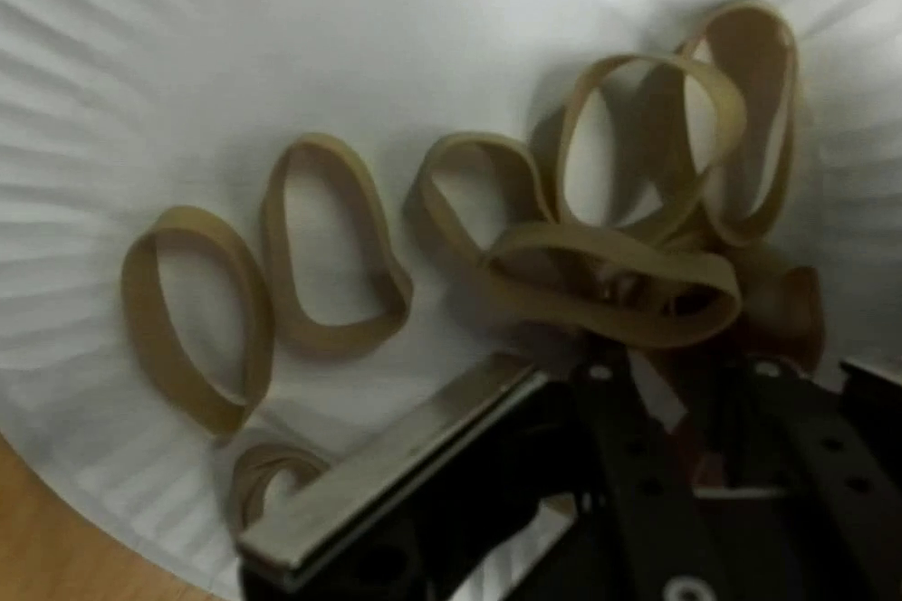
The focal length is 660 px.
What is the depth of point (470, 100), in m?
0.15
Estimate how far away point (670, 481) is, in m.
0.09
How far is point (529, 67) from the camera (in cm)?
14.6
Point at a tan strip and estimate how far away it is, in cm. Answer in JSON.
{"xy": [189, 224], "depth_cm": 14.7}
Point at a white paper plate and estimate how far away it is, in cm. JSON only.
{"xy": [153, 61], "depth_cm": 14.0}
